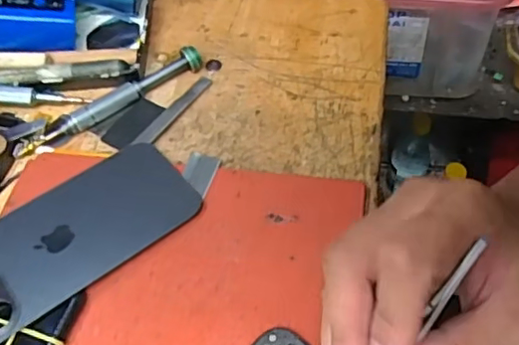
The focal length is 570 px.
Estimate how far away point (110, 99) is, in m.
0.358
